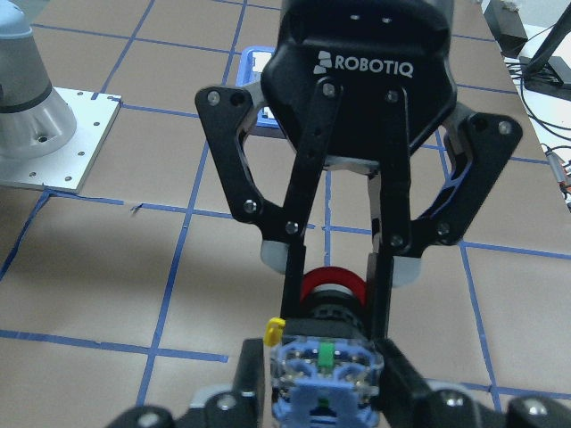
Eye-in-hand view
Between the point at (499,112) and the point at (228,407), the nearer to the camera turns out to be the point at (228,407).
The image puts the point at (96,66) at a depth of 915 mm.
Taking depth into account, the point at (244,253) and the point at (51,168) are 373 mm apart.
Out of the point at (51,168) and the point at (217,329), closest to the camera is the point at (217,329).
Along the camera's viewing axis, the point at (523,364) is 610 mm out.
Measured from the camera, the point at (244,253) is 671 mm away.
